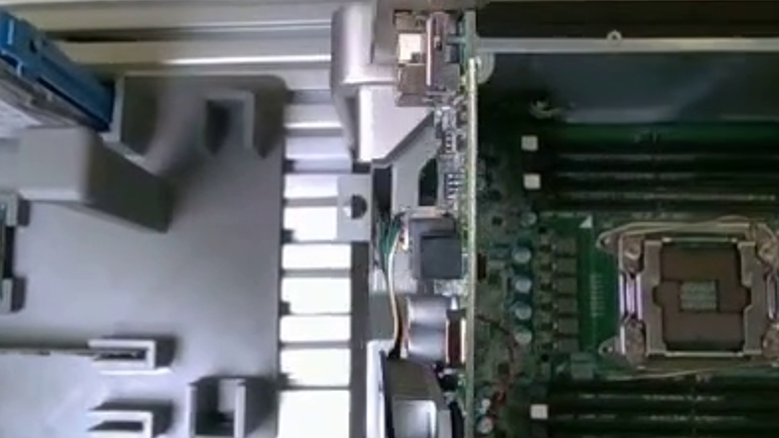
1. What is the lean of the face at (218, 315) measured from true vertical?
90 deg.
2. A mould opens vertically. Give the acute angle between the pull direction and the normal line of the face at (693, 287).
5 deg.
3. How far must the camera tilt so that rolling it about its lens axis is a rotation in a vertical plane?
84 deg.
